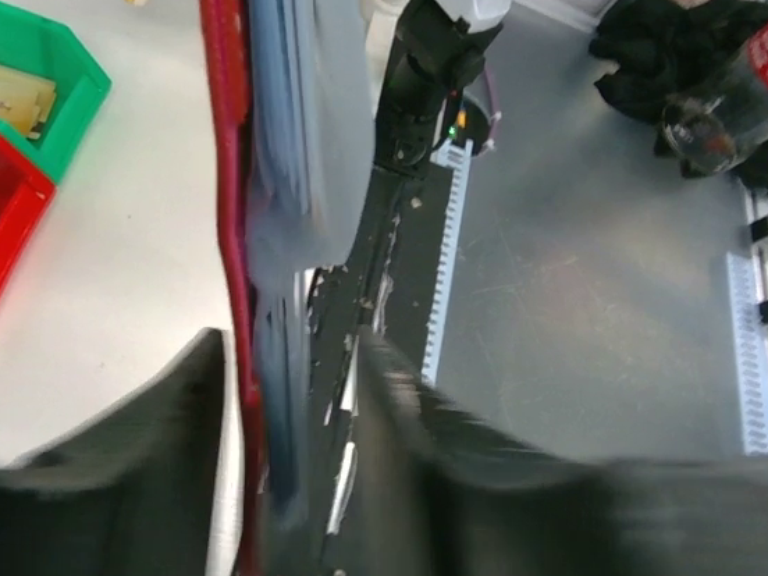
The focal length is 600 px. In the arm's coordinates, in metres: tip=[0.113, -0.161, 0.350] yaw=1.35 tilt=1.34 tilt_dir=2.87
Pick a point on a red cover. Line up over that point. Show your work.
Red cover: at (233, 46)
Where the gripper would land: (189, 484)
Gap right in the image: about -0.026 m (measured parallel to the ground, though from here the point appears right of the landing spot)
Gap up in the image: about 0.014 m
Image right, in the arm's axes = (cos(yaw), sin(yaw)) = (cos(1.35), sin(1.35)) = (0.219, 0.976)
Image up, in the arm's axes = (-sin(yaw), cos(yaw)) = (-0.976, 0.219)
Move = gap right * image right + gap up * image up = -0.026 * (0.219, 0.976) + 0.014 * (-0.976, 0.219) = (-0.019, -0.022) m
New position = tip + move = (0.113, -0.161) + (-0.019, -0.022) = (0.094, -0.183) m
Length of the move = sqrt((-0.019)^2 + (-0.022)^2) = 0.029 m
Lined up to begin with (within 0.02 m)? 0.029 >= 0.02, so no
